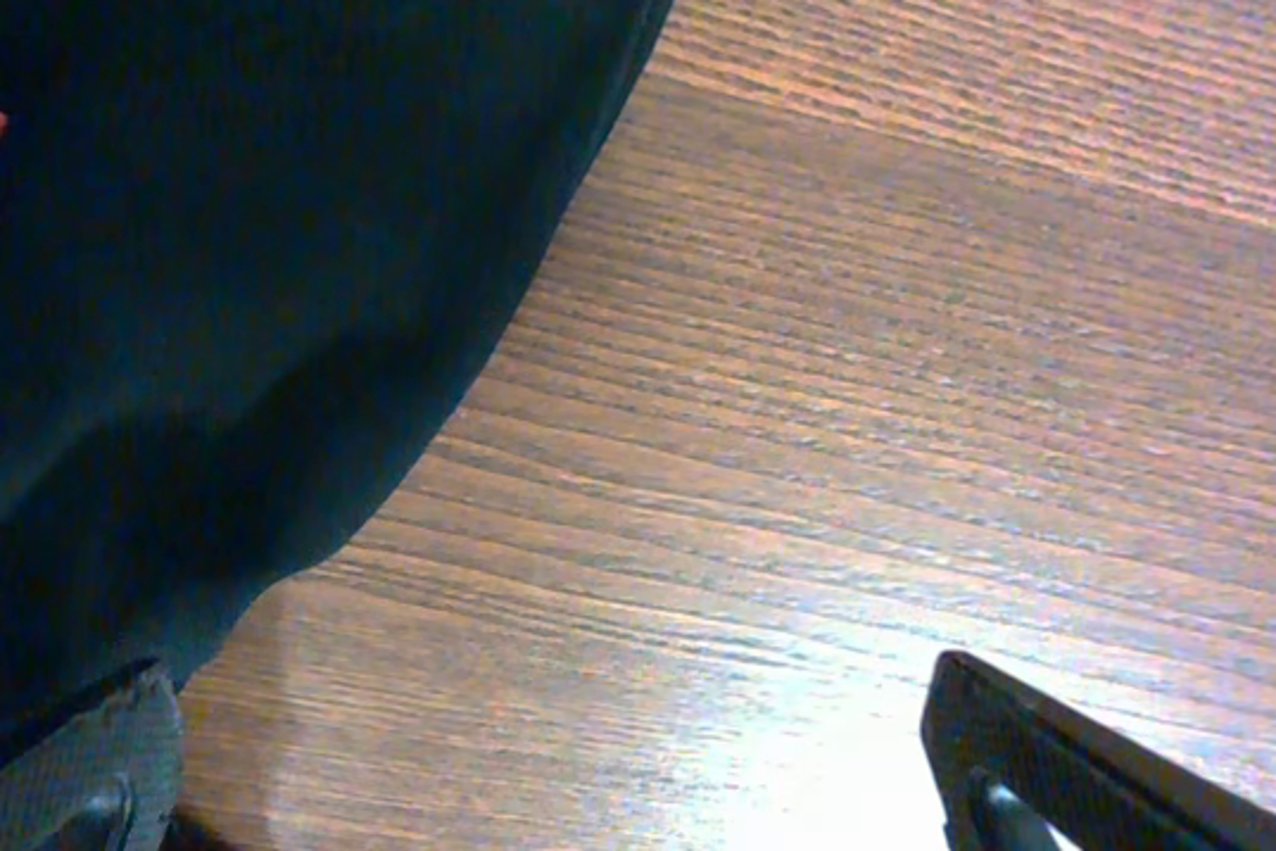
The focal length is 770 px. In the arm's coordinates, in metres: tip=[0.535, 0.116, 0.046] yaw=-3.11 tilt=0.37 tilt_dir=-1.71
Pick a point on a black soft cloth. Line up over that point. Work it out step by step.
Black soft cloth: pixel (155, 307)
Going straight down, the gripper lands at: (534, 580)
Error right in the picture: about -0.062 m
Error up in the picture: about 0.050 m
Picture right, in the arm's axes = (cos(yaw), sin(yaw)) = (cos(-3.11), sin(-3.11)) = (-1.000, -0.032)
Picture up, in the arm's axes = (-sin(yaw), cos(yaw)) = (0.032, -1.000)
Move = error right * picture right + error up * picture up = -0.062 * (-1.000, -0.032) + 0.050 * (0.032, -1.000) = (0.064, -0.048) m
New position = tip + move = (0.535, 0.116) + (0.064, -0.048) = (0.599, 0.068) m
Length of the move = sqrt(0.064^2 + (-0.048)^2) = 0.080 m
Lined up before moving (within 0.02 m)? 0.080 >= 0.02, so no
